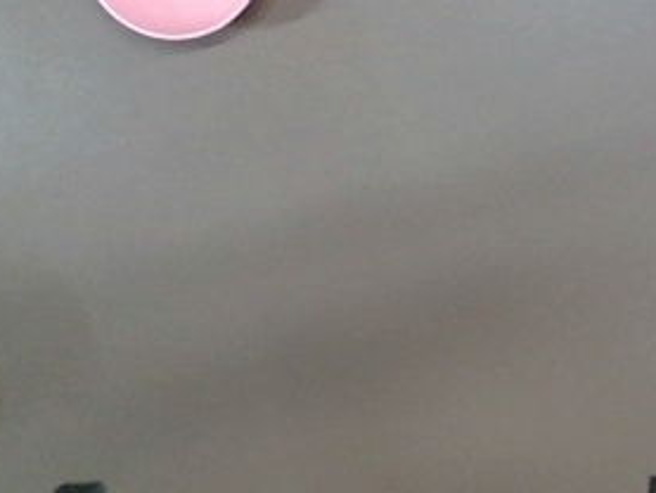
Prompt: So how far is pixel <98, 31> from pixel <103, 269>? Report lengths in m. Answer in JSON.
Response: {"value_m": 0.182}

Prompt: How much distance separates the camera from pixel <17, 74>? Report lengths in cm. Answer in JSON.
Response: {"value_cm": 72.0}

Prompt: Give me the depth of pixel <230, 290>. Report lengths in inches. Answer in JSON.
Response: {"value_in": 28.2}

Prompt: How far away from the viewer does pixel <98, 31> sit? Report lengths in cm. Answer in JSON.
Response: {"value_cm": 69.5}

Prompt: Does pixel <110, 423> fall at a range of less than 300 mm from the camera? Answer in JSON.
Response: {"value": false}

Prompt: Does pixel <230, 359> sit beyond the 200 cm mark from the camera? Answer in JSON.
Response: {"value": false}

